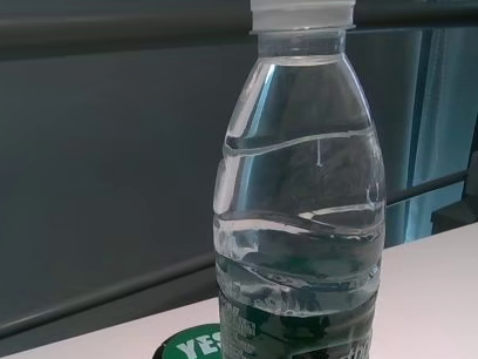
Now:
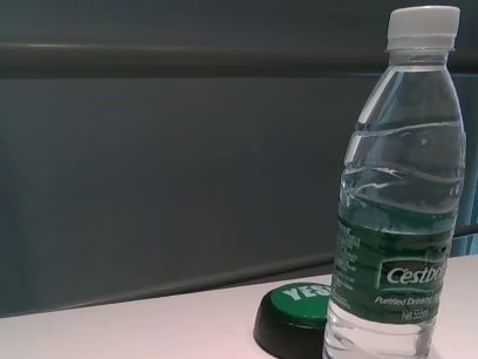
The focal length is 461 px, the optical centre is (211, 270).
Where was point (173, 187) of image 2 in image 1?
[81, 184]
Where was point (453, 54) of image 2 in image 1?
[375, 7]
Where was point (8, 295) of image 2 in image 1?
out of view
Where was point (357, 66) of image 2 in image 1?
hidden
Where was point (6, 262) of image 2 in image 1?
out of view
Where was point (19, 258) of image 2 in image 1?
out of view
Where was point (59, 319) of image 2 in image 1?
out of view
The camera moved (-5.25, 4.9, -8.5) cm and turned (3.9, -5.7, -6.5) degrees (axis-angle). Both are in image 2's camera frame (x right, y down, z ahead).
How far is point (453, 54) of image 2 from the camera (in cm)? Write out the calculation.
In image 1: (375, 7)
Lens distortion: small
Without the rotation = (375, 7) rotated by (-3.9, 5.7, 6.5) degrees = (450, 59)
Shift in y = 59 - 54 = 5 px, too small to triangulate
Depth by eye ≈ 79.8 cm
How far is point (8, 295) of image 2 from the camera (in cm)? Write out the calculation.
In image 1: out of view, so can't triangulate
Depth by eye ≈ 82.7 cm
